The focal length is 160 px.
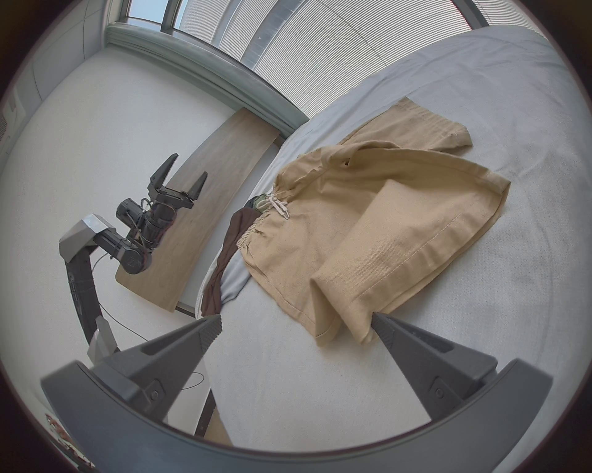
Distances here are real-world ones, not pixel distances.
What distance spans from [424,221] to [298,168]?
10.75 inches

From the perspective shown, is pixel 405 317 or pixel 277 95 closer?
pixel 405 317

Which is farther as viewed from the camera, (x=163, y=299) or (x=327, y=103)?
(x=327, y=103)

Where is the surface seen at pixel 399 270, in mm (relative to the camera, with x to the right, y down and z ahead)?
(74, 24, 101)

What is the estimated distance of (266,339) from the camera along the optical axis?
0.727 feet

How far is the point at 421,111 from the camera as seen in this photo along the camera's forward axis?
18.5 cm

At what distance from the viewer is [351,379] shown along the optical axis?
0.355 feet

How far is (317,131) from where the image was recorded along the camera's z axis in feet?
2.039

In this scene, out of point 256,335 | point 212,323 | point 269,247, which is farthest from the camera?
point 269,247

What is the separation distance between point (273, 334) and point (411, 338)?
0.212 m

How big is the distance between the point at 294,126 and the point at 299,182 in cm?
107.3

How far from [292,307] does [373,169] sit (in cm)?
21.4

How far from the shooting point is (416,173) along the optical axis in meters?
0.141

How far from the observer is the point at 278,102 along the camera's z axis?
95.4 centimetres

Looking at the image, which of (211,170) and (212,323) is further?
(211,170)

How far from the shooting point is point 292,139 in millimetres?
987

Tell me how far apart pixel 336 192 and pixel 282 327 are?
0.746 feet

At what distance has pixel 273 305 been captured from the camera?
257mm

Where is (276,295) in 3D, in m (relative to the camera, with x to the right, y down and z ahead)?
(-0.032, 0.099, 0.258)

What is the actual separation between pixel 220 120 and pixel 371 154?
135.6 centimetres

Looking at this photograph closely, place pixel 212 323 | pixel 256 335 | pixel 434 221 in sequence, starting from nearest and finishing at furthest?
pixel 212 323
pixel 434 221
pixel 256 335

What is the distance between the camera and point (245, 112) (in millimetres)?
1058

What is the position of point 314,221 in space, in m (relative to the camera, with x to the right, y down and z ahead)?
(0.034, -0.026, 0.275)
